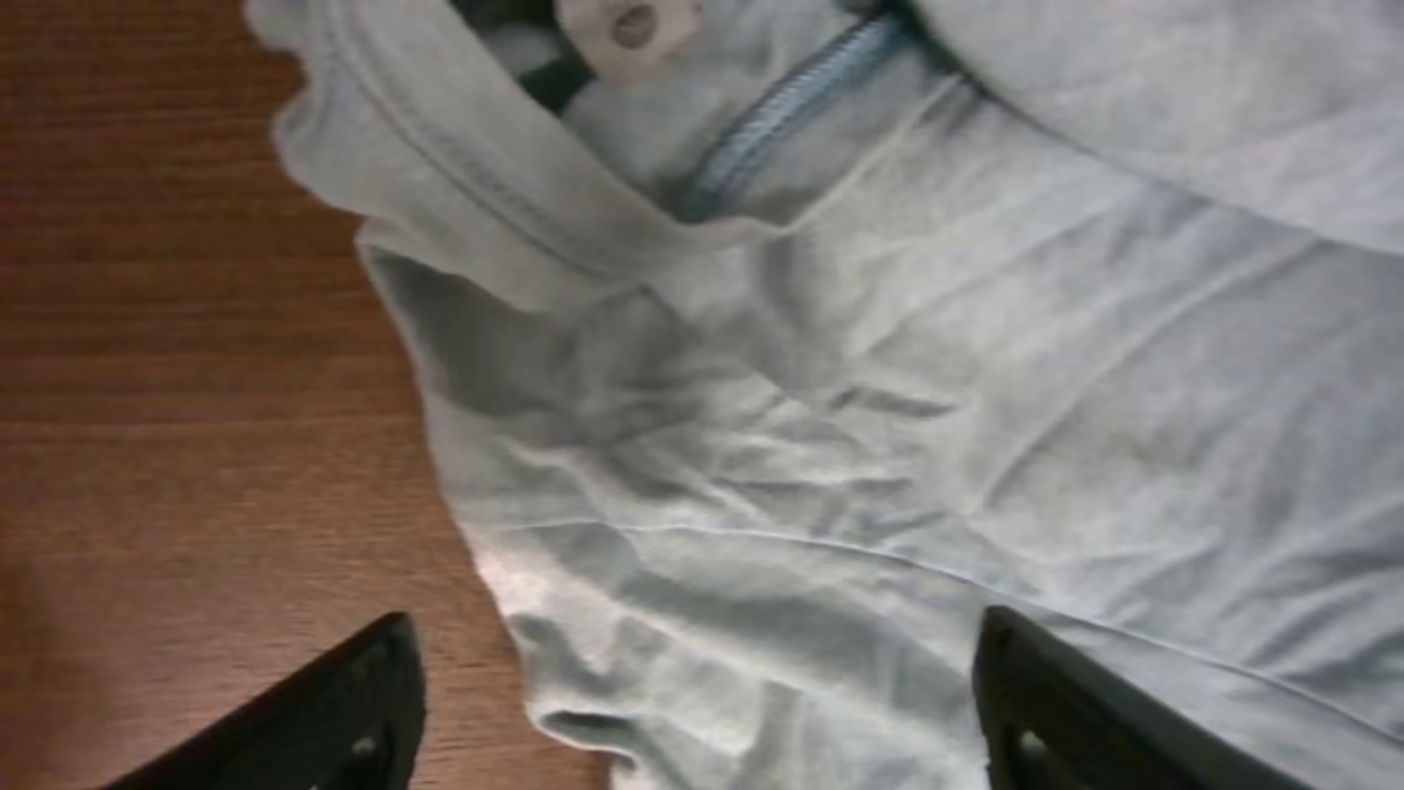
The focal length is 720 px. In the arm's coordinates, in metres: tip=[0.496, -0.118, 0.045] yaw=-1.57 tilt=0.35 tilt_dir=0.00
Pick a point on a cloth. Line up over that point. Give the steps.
Cloth: at (997, 376)
Going straight down, the gripper lands at: (699, 535)
Offset right in the image ≈ 0.059 m
Offset up in the image ≈ 0.034 m
Image right, in the arm's axes = (cos(yaw), sin(yaw)) = (cos(-1.57), sin(-1.57)) = (0.001, -1.000)
Image up, in the arm's axes = (-sin(yaw), cos(yaw)) = (1.000, 0.001)
Move = offset right × image right + offset up × image up = 0.059 × (0.001, -1.000) + 0.034 × (1.000, 0.001) = (0.034, -0.059) m
New position = tip + move = (0.496, -0.118) + (0.034, -0.059) = (0.530, -0.177) m
Distance to move = √(0.034² + (-0.059)²) = 0.068 m
Lined up before moving (within 0.02 m)? 0.068 ≥ 0.02, so no
